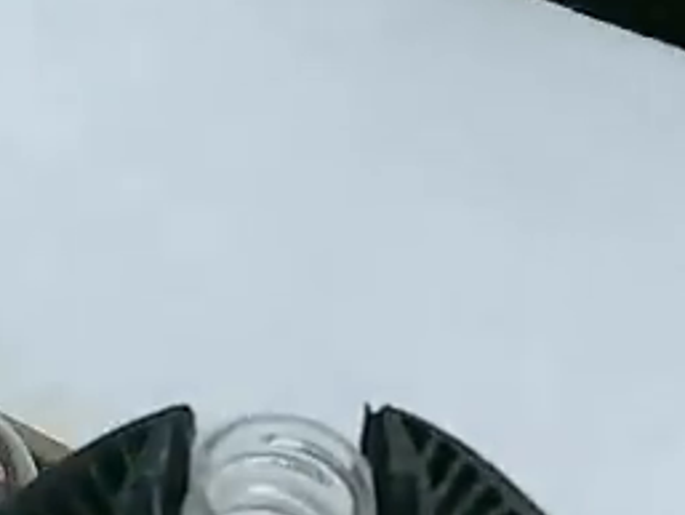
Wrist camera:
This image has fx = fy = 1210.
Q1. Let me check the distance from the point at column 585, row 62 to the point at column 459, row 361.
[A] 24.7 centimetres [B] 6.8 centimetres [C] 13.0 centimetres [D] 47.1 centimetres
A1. C

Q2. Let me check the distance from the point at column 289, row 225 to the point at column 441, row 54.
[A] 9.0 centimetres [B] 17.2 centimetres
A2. A

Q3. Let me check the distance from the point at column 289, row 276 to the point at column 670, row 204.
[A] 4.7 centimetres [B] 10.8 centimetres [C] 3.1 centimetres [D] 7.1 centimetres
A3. B

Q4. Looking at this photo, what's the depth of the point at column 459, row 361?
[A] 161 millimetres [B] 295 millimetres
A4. B

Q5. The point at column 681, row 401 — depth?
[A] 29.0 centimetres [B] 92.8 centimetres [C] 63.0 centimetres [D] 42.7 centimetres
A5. A

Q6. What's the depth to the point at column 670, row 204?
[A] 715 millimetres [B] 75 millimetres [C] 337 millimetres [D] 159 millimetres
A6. C

